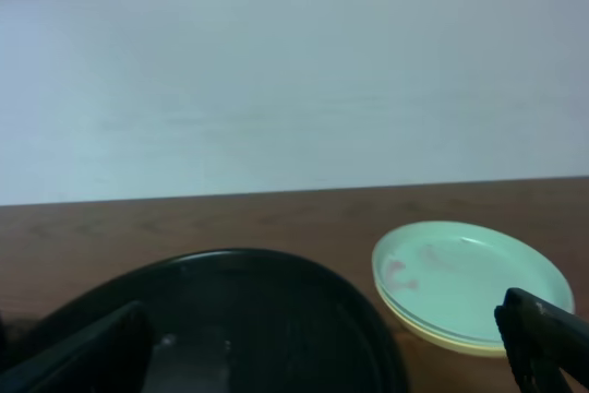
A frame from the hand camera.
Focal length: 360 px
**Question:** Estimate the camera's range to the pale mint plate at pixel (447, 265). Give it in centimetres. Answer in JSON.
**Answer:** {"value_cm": 39.7}

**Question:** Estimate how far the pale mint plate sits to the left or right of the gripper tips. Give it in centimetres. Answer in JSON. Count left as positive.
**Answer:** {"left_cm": -14.7}

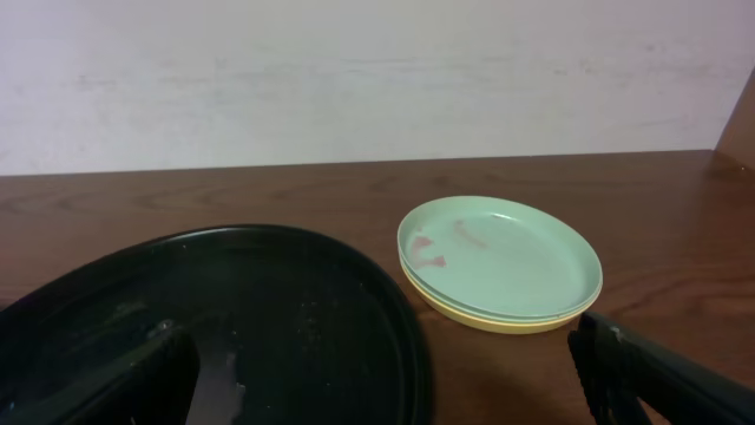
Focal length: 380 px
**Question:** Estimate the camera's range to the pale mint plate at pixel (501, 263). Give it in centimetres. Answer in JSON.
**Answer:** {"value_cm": 37.5}

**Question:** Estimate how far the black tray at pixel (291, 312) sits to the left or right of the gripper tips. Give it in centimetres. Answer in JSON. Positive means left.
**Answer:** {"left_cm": 7.3}

